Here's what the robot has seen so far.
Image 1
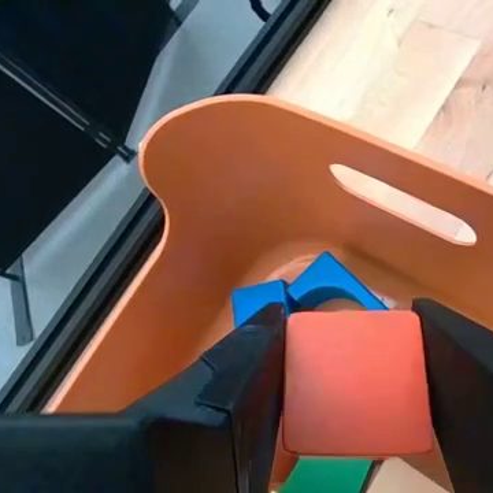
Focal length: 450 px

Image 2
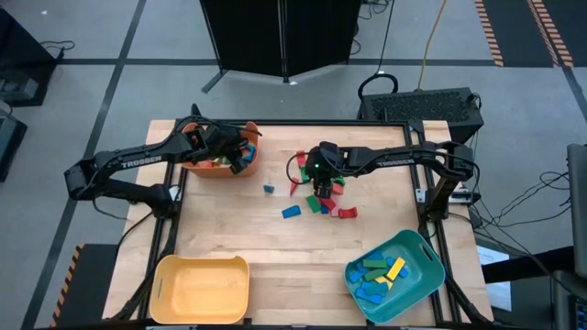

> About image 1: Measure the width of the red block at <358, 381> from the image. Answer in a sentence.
The red block at <358, 381> is approximately 2.9 centimetres in width.
